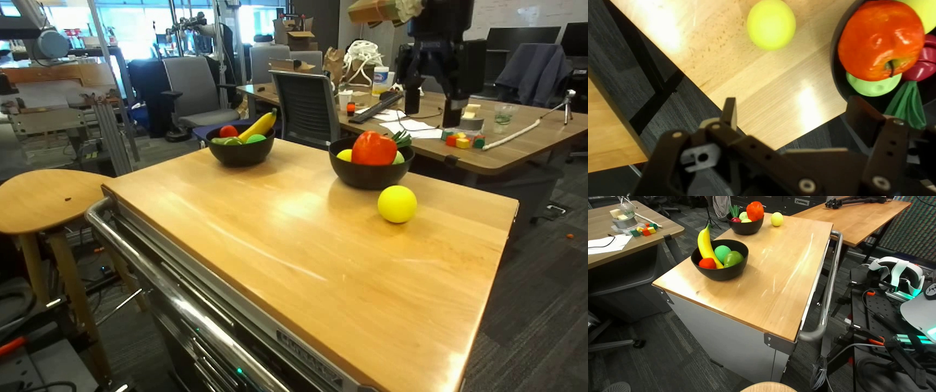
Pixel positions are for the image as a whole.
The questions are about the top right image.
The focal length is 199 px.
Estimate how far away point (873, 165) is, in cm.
7.6
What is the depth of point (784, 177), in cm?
7.0
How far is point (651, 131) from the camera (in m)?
1.416
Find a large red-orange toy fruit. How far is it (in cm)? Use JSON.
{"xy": [880, 41], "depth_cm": 18.1}
